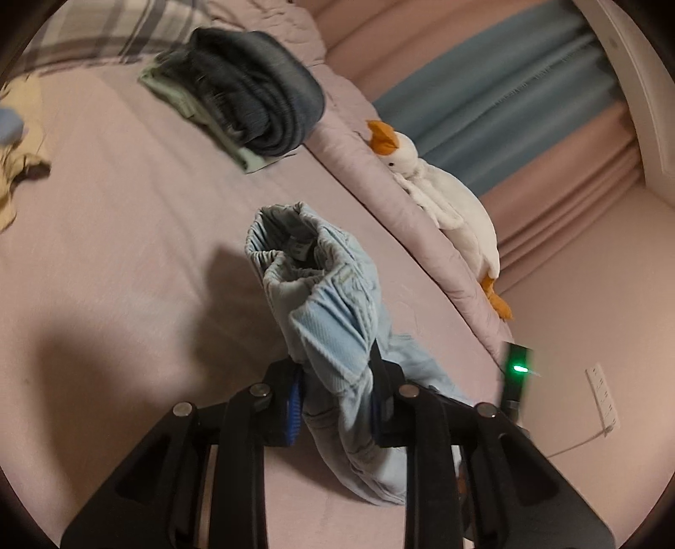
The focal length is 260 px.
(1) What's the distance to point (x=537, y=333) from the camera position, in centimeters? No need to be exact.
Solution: 121 cm.
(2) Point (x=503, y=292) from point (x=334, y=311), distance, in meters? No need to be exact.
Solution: 1.90 m.
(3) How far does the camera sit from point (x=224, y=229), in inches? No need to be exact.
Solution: 9 in.
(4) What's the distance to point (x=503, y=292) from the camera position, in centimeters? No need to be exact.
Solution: 158 cm.
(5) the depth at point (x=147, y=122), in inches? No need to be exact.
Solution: 8 in.
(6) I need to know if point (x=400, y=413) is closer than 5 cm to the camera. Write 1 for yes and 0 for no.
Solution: 0
